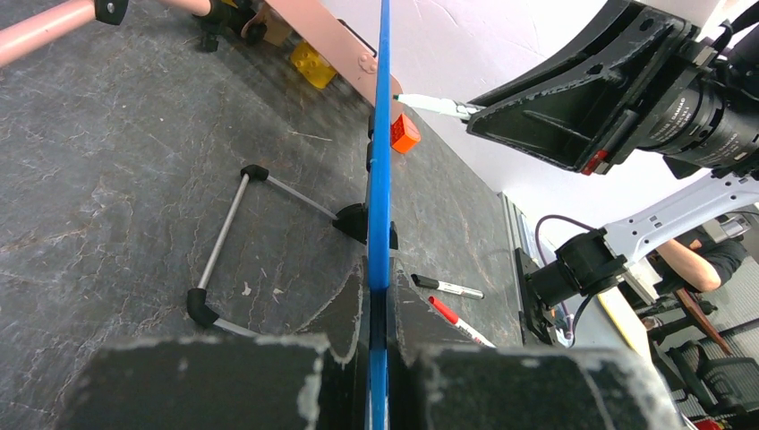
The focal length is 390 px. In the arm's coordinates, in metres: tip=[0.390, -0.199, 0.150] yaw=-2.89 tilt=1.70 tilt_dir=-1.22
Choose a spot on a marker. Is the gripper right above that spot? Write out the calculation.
Marker: at (451, 287)
Spot straight below the gripper: (226, 393)
Gap right in the picture: about 0.224 m
Gap up in the picture: about 0.193 m
Picture right, in the arm's axes = (cos(yaw), sin(yaw)) = (cos(-2.89), sin(-2.89)) = (-0.969, -0.249)
Picture up, in the arm's axes = (-sin(yaw), cos(yaw)) = (0.249, -0.969)
Move = gap right * picture right + gap up * picture up = 0.224 * (-0.969, -0.249) + 0.193 * (0.249, -0.969) = (-0.169, -0.243) m
Goal = tip + move = (0.390, -0.199) + (-0.169, -0.243) = (0.221, -0.442) m
Length of the move = sqrt((-0.169)^2 + (-0.243)^2) = 0.296 m
Lined up (within 0.02 m)? 0.296 >= 0.02, so no
